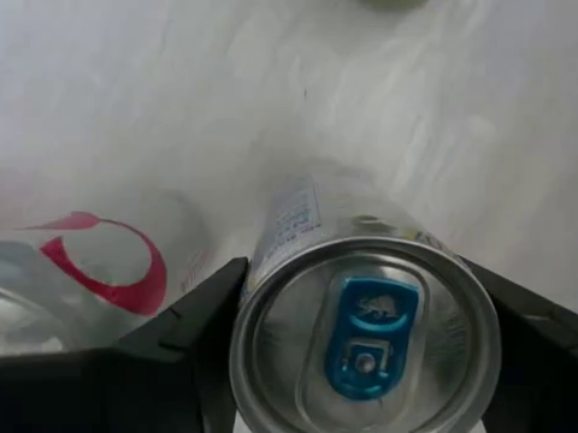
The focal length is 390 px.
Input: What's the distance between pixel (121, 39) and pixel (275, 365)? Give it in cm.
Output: It's about 19.1 cm.
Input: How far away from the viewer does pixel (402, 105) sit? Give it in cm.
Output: 20.9 cm, roughly.
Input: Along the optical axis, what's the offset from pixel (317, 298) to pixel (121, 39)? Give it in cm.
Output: My estimate is 12.7 cm.
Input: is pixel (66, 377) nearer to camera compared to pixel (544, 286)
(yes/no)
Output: yes
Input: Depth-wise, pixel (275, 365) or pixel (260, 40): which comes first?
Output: Closer: pixel (275, 365)
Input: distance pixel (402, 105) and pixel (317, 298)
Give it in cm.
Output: Roughly 16.5 cm.
